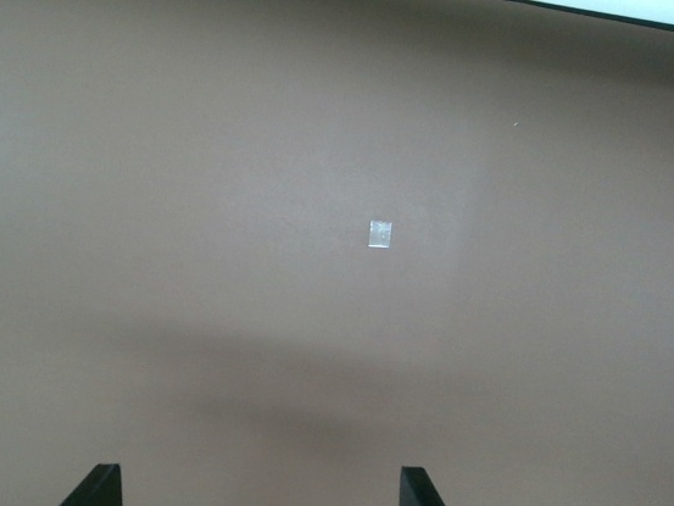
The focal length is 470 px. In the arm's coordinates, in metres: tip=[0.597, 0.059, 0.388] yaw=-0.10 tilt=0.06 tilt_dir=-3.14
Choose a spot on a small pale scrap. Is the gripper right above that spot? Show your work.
Small pale scrap: at (378, 228)
Spot straight below the gripper: (302, 319)
Error right in the image ≈ 0.088 m
Error up in the image ≈ 0.103 m
Image right, in the arm's axes = (cos(yaw), sin(yaw)) = (cos(-0.10), sin(-0.10)) = (0.995, -0.100)
Image up, in the arm's axes = (-sin(yaw), cos(yaw)) = (0.100, 0.995)
Move = error right * image right + error up * image up = 0.088 * (0.995, -0.100) + 0.103 * (0.100, 0.995) = (0.098, 0.094) m
New position = tip + move = (0.597, 0.059) + (0.098, 0.094) = (0.695, 0.153) m
Distance to move = sqrt(0.098^2 + 0.094^2) = 0.136 m
Lined up (within 0.02 m)? 0.136 >= 0.02, so no
